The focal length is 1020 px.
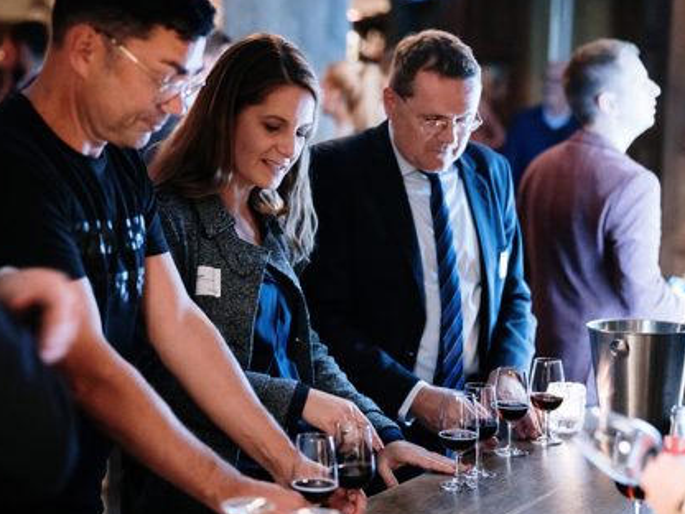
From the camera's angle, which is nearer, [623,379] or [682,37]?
[623,379]

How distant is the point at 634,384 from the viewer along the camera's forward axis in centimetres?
230

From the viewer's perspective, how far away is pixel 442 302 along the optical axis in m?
2.81

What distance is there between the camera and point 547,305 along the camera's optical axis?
3.66 metres

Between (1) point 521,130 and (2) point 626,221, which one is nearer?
(2) point 626,221

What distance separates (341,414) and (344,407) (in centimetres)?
2

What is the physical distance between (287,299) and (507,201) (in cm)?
93

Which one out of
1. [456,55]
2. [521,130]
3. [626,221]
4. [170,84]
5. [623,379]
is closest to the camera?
[170,84]

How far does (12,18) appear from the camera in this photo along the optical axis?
13186mm

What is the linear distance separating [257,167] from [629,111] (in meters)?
1.85

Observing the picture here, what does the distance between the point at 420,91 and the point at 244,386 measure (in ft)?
3.79

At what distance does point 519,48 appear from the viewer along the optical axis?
9.77m

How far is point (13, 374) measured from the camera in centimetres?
101

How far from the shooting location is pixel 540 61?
9785 mm

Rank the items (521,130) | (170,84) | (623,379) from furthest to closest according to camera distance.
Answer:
(521,130), (623,379), (170,84)

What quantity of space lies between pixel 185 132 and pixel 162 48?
2.39 ft

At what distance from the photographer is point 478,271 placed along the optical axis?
2.89 m

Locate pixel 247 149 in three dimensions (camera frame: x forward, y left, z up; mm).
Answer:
(2345, 218, 249)

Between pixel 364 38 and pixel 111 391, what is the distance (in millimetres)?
12153

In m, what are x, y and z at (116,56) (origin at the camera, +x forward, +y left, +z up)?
(1.66, 0.37, 0.33)

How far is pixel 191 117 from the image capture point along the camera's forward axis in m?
2.38

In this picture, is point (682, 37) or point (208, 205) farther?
point (682, 37)

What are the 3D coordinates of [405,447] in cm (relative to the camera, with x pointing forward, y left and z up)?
(220, -14, -41)
